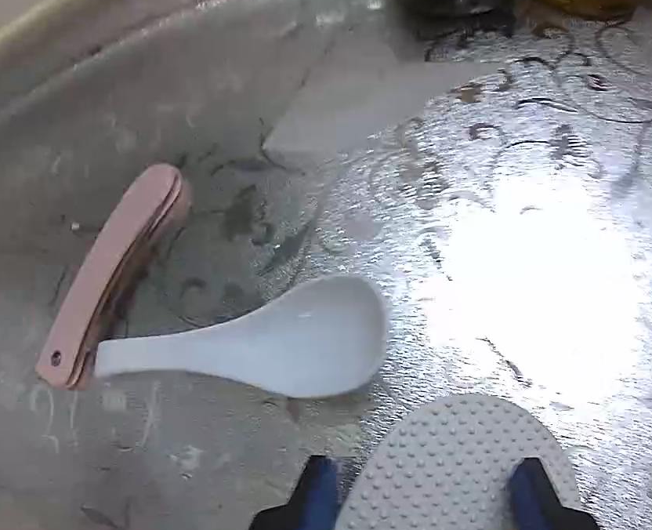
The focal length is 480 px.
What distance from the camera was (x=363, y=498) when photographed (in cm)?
11.1

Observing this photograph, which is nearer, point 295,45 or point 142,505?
point 142,505

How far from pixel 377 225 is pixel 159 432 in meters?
0.10

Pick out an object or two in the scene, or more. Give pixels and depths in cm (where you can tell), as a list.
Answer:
- white ceramic spoon [263, 346]: 15.5 cm
- pink folded knife [114, 275]
- dimpled white rice paddle [443, 510]: 10.6 cm

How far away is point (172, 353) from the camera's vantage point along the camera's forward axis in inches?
6.39

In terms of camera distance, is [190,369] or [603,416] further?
[190,369]

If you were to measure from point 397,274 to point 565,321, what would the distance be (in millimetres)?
56

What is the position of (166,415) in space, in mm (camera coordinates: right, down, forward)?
(-57, 50, 157)

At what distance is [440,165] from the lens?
0.554 ft

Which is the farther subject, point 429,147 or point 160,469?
point 429,147

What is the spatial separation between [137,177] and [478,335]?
158 millimetres

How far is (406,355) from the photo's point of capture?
14.5 cm

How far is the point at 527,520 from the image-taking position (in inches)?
3.50

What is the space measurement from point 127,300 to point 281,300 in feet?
0.22

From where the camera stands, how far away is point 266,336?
15.6 cm

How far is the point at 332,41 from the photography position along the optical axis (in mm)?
209

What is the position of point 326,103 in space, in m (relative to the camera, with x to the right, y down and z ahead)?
(-0.002, -0.067, 0.193)

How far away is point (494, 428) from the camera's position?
0.11 m
